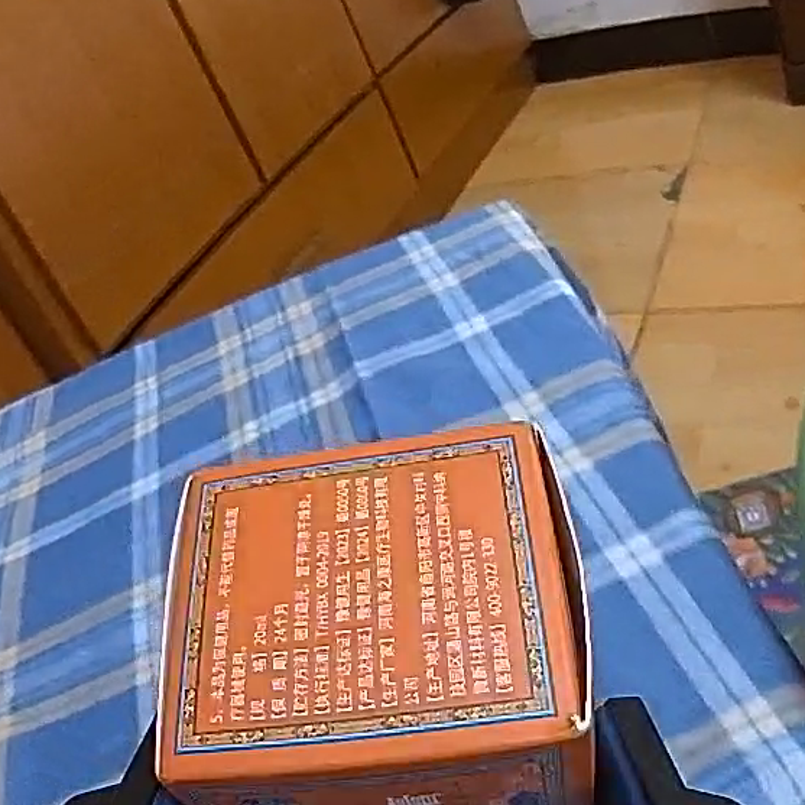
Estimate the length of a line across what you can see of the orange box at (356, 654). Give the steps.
Real span ≈ 4.9 cm
Opposite edges: (161, 673), (588, 633)
Span in the image = sqrt((588 - 161)^2 + (673 - 633)^2) = 429 px
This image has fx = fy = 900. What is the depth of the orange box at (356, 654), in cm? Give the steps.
Distance = focal length * real span / span in the image = 900 * 4.9 / 429 = 10.3 cm
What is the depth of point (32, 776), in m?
0.267
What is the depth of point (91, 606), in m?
0.321
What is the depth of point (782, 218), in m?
1.346
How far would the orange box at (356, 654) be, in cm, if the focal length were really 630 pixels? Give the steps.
Distance = focal length * real span / span in the image = 630 * 4.9 / 429 = 7.2 cm
